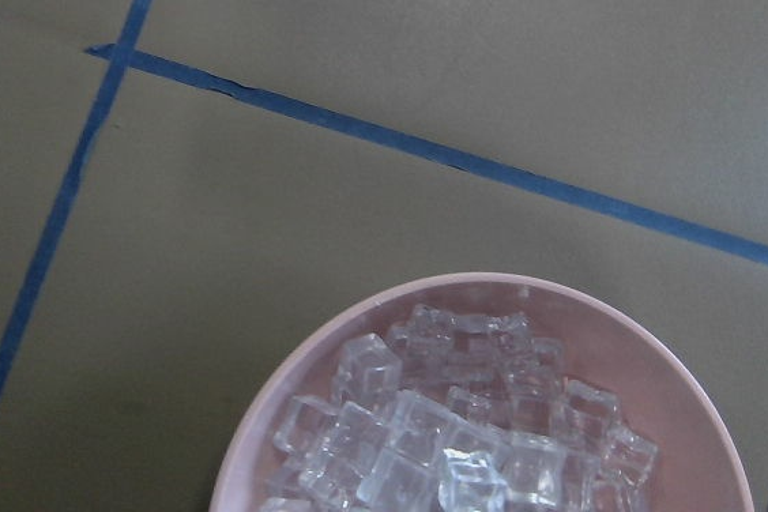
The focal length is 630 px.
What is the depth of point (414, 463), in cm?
26.4
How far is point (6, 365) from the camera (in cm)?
32.0
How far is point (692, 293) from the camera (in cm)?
34.2
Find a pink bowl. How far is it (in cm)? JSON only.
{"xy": [613, 352], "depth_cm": 26.5}
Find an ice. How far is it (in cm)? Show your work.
Position in the image: (470, 481)
Opposite edges: (440, 480), (504, 480)
Apparent span = 504 − 440 = 64 px
Real span ≈ 2.8 cm
Depth = focal length × real span / apparent span = 630 × 2.8 / 64 = 27.6 cm
